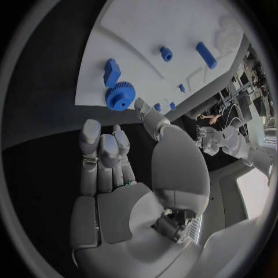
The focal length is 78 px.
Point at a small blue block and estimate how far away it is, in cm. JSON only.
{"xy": [112, 71], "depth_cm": 7.1}
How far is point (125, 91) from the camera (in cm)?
13.1
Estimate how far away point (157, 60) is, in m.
0.101
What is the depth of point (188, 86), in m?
0.209
